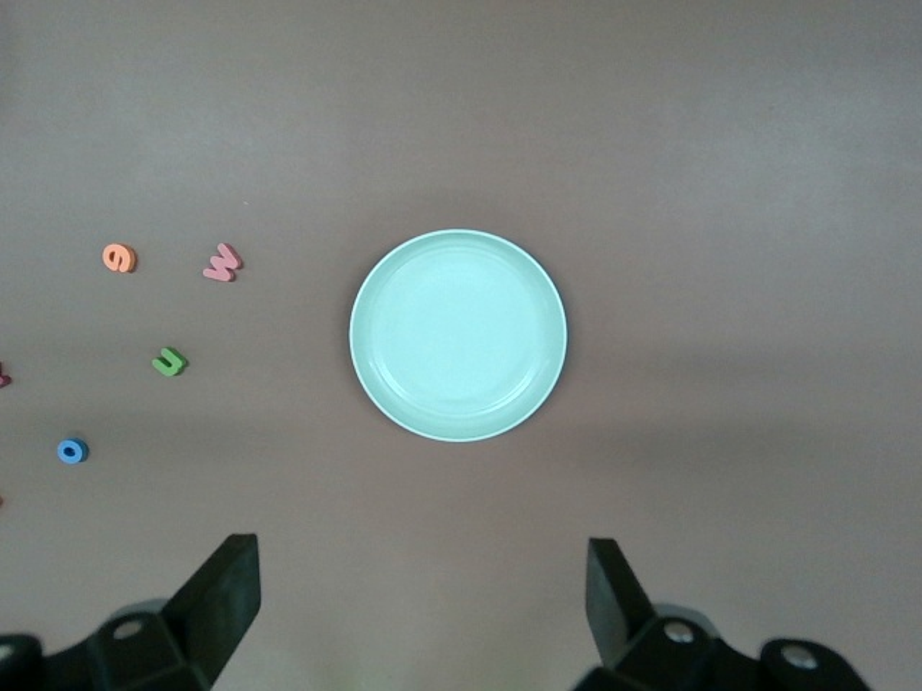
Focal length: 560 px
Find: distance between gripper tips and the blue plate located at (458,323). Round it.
Roughly 0.37 m.

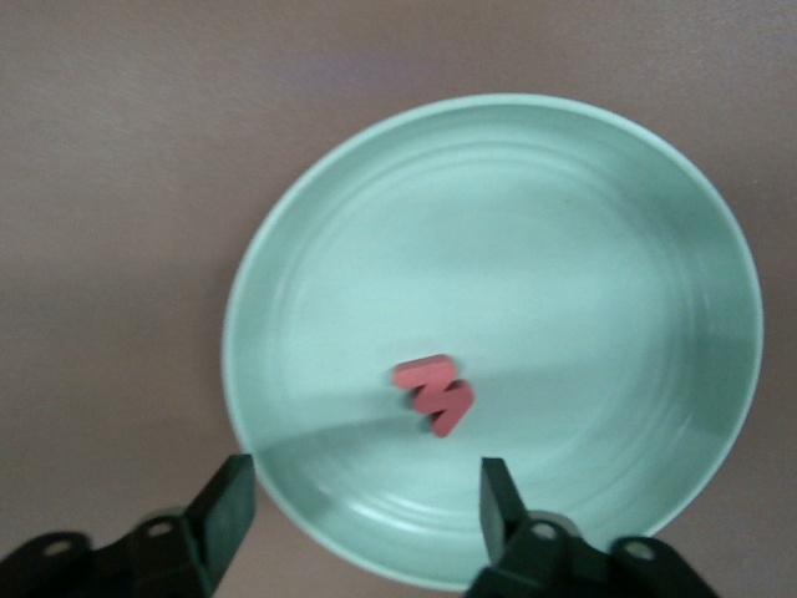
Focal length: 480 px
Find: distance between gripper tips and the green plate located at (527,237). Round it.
Roughly 0.10 m.

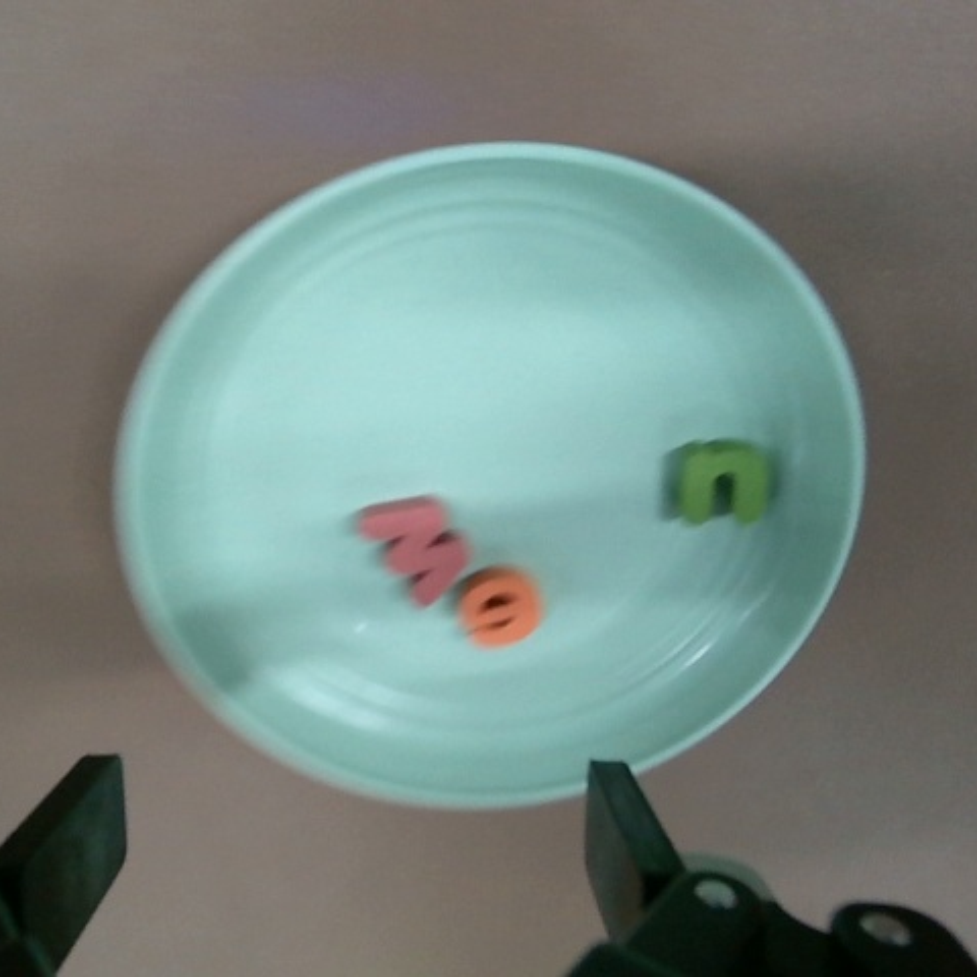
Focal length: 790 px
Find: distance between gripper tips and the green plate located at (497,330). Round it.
Roughly 0.12 m.

